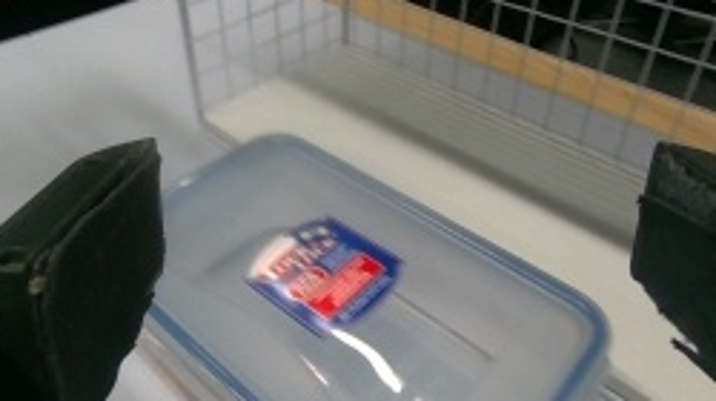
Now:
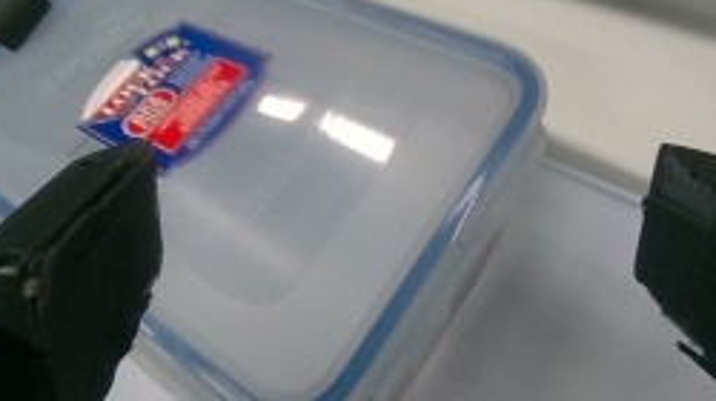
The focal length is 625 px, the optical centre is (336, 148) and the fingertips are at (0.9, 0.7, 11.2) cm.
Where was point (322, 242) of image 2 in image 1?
out of view
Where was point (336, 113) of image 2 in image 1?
[453, 320]
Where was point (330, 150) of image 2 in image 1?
[449, 350]
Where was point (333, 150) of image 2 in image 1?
[451, 350]
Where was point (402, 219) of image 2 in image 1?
out of view
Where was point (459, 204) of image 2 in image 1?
out of view
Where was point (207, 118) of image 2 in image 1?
[355, 299]
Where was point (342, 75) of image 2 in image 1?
[458, 291]
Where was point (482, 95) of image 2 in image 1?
[563, 331]
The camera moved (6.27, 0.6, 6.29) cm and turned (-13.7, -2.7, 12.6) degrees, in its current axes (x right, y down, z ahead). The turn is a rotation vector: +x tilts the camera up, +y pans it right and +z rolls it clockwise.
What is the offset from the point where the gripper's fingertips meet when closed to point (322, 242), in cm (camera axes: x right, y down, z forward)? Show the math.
In image 1: out of view, so can't triangulate
Estimated depth ≈ 15.5 cm
Right of the camera = (x − centre x) × depth ÷ focal length = (322 − 336) × 15.5 ÷ 625 = -0.3 cm
Down from the camera = (y − centre y) × depth ÷ focal length = (242 − 148) × 15.5 ÷ 625 = 2.3 cm
From the fingertips = (right, down, depth) − fingertips = (-0.3, 2.3, 15.5) − (0.9, 0.7, 11.2) = (-1.2, 1.6, 4.3) cm
Between the fingers? no
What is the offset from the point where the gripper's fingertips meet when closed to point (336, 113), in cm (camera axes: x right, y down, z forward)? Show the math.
In image 1: (453, 320)
Lens distortion: small
With the camera's turn undone = (453, 320) rotated by (13.7, 2.7, -12.6) degrees = (498, 137)
Parallax in x = 498 − 336 = 162 px
Pixels from centre = 498 − 336 = 162 px
Depth = (focal length × move right − pixels from centre × move ahead) ÷ parallax = (625 × 6.27 − 162 × 6.29) ÷ 162 = (3918.75 − 1018.98) ÷ 162 = 2899.77 ÷ 162 = 17.9 cm
Right of the camera = (x − centre x) × depth ÷ focal length = (336 − 336) × 17.9 ÷ 625 = 0.0 cm
Down from the camera = (y − centre y) × depth ÷ focal length = (113 − 148) × 17.9 ÷ 625 = -1.0 cm
From the fingertips = (right, down, depth) − fingertips = (0.0, -1.0, 17.9) − (0.9, 0.7, 11.2) = (-0.9, -1.7, 6.7) cm
Between the fingers? no
